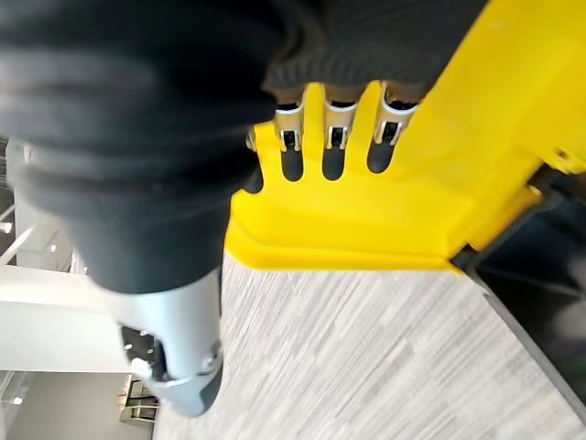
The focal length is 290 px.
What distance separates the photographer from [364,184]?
0.631 ft

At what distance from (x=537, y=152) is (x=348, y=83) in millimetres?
186

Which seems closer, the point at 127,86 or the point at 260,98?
the point at 127,86

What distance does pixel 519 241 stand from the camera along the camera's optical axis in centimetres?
23.7

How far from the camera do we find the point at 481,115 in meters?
0.19

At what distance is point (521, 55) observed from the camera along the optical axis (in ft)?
0.54

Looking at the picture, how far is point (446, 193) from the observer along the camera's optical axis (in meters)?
0.22

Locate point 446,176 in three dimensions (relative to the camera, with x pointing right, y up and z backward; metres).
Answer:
(0.119, 0.040, -0.206)

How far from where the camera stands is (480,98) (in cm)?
18.2

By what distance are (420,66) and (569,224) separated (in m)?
0.23

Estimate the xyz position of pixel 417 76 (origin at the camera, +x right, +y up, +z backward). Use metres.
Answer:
(0.039, 0.044, -0.082)

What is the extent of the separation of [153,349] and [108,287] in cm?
2.4

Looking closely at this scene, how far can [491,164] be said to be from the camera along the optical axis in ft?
0.68

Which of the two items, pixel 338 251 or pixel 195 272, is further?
pixel 338 251

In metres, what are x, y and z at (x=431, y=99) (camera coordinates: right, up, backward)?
(0.099, 0.086, -0.187)

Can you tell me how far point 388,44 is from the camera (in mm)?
69

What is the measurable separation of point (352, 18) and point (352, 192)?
13.7 centimetres

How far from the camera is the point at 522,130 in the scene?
189mm

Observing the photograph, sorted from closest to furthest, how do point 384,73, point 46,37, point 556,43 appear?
point 46,37
point 384,73
point 556,43

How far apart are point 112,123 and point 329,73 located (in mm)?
58

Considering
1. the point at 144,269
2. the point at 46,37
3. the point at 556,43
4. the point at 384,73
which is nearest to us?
the point at 46,37

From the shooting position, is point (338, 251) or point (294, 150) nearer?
point (294, 150)

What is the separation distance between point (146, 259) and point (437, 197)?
0.22m
